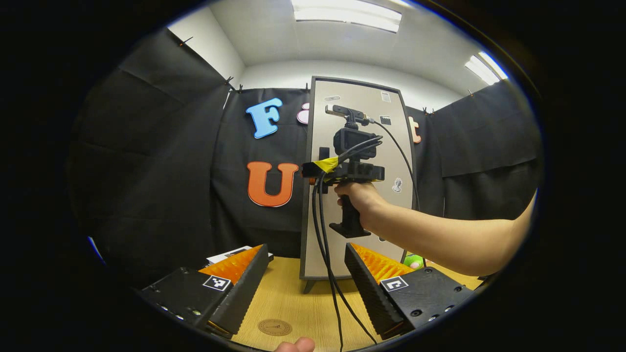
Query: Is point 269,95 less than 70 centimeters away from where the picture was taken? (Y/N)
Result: N.
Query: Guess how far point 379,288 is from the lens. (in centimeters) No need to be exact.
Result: 7 centimeters.
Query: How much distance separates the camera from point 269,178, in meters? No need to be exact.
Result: 0.88 meters.
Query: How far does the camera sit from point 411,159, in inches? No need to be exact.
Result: 18 inches.
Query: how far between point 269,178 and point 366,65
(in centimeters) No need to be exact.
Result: 164 centimeters.
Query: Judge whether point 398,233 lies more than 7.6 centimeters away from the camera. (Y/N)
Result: Y.
